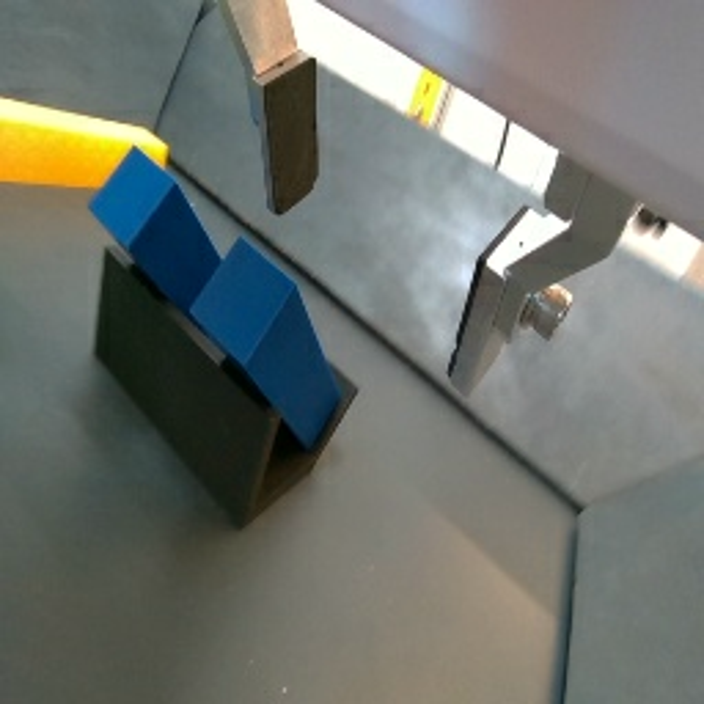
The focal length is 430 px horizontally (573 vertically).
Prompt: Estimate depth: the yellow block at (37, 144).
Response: 33.6 cm.

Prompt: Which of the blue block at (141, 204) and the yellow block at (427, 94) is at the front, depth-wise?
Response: The blue block.

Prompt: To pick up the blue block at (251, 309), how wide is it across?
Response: 3.2 cm.

